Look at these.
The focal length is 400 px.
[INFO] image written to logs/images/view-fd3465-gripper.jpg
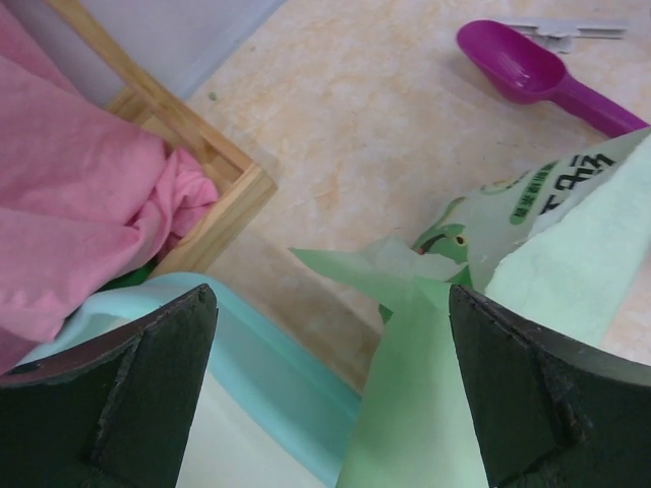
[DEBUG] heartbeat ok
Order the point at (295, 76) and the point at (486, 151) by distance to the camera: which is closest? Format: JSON {"value": "point at (486, 151)"}
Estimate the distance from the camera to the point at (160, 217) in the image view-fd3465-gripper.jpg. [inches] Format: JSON {"value_in": 16.4}
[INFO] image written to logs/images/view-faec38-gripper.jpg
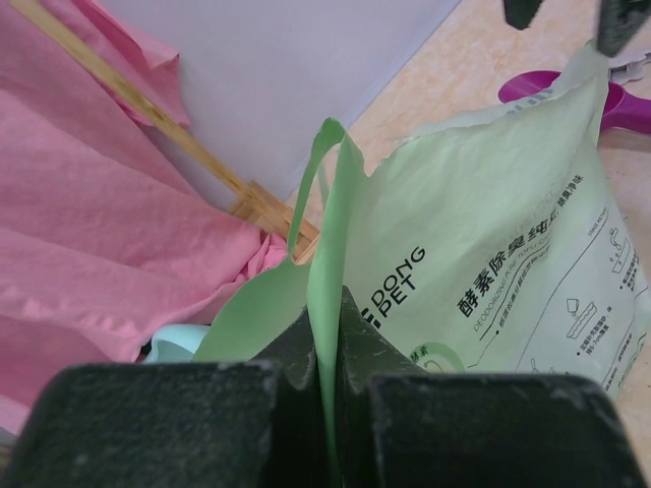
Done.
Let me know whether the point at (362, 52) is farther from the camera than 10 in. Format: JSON {"value": true}
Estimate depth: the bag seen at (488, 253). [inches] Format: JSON {"value_in": 7.1}
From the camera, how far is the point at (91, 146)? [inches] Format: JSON {"value_in": 16.7}
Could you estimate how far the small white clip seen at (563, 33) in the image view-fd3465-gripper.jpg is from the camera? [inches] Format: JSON {"value_in": 17.6}
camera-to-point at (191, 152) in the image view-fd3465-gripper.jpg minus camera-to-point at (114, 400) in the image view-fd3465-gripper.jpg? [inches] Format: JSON {"value_in": 15.8}
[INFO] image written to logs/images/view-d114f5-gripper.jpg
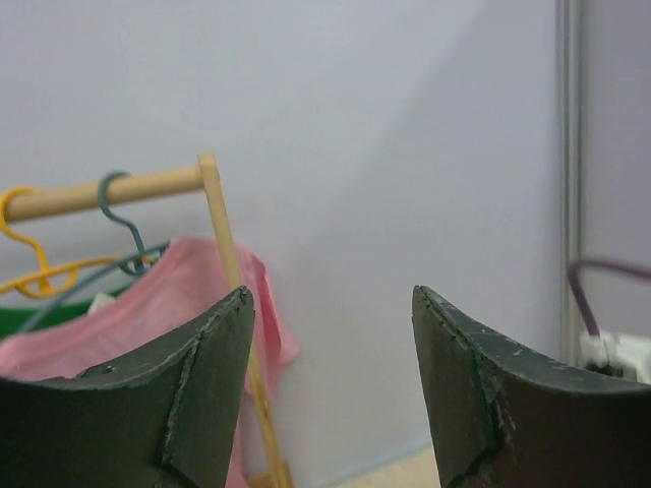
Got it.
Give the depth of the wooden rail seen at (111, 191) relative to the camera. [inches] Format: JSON {"value_in": 16.1}
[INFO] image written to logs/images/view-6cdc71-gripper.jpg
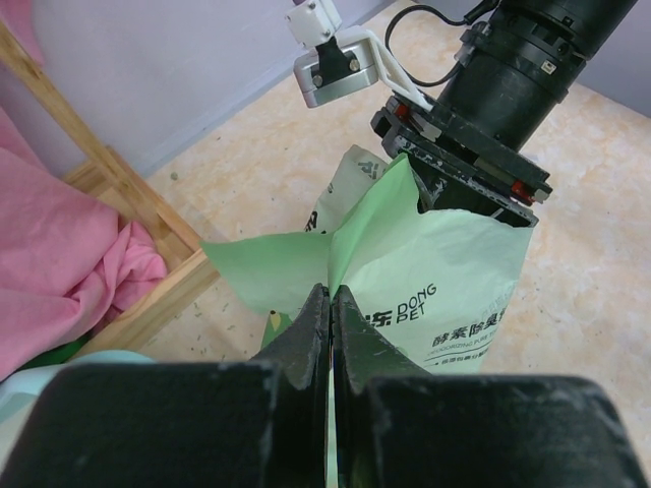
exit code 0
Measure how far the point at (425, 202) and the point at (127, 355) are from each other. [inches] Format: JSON {"value_in": 11.5}
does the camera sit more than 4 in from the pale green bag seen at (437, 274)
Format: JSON {"value": true}
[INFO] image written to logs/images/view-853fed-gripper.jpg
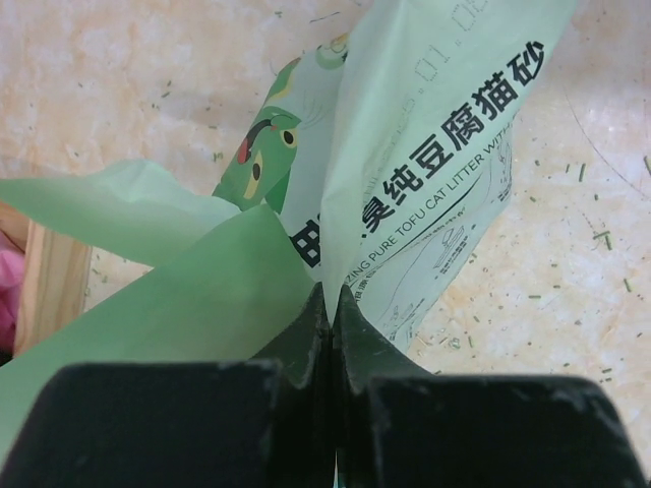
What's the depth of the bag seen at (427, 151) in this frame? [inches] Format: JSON {"value_in": 5.0}
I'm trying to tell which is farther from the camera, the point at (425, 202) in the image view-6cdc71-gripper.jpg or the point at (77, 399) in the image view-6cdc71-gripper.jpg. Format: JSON {"value": "point at (425, 202) in the image view-6cdc71-gripper.jpg"}
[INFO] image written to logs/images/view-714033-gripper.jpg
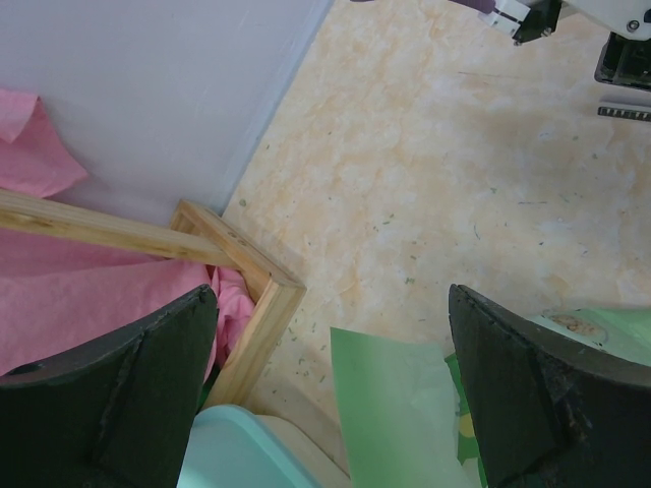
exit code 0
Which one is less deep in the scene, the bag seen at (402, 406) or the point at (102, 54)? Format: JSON {"value": "bag seen at (402, 406)"}
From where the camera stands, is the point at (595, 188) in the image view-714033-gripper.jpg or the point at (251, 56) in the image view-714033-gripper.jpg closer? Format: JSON {"value": "point at (595, 188) in the image view-714033-gripper.jpg"}
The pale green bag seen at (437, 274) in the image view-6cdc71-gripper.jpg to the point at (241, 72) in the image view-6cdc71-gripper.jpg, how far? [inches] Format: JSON {"value_in": 20.8}
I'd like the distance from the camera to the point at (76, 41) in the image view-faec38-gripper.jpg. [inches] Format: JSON {"value_in": 13.7}
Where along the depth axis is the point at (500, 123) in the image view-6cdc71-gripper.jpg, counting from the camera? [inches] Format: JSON {"value_in": 8.2}
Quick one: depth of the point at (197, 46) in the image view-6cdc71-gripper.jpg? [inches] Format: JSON {"value_in": 21.1}
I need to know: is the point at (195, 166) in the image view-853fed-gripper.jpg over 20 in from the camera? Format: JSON {"value": false}
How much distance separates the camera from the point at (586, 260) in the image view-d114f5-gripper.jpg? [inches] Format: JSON {"value_in": 29.7}
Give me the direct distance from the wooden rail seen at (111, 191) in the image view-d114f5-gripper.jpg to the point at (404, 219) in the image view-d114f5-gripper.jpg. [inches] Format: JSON {"value_in": 17.6}
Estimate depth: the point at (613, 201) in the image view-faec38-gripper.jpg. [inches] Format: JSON {"value_in": 9.0}
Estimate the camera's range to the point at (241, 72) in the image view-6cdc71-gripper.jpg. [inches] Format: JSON {"value_in": 24.1}
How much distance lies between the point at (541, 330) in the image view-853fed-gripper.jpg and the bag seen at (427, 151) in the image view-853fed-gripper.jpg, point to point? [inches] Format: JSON {"value_in": 9.2}
